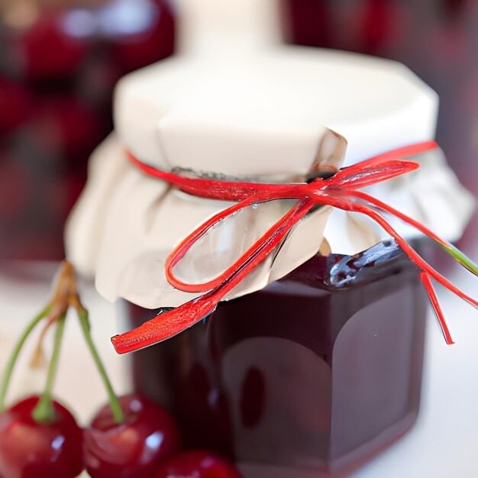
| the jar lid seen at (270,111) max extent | 6.4 cm |
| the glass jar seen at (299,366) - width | 5.3 cm |
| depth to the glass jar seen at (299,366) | 20.9 cm |
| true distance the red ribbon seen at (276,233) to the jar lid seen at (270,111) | 2.7 cm |
